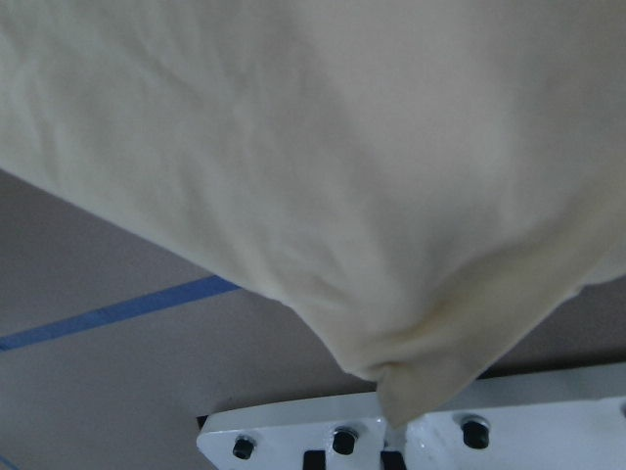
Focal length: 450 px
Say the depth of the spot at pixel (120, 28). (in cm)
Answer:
15.5 centimetres.
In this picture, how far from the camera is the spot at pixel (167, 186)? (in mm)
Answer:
182 millimetres.
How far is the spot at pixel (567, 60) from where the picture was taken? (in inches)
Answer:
5.1 inches.
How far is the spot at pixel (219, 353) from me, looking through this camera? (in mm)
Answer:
235 millimetres.
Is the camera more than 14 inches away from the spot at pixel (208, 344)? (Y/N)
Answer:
N.
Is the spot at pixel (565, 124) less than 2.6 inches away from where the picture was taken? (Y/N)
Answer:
N.
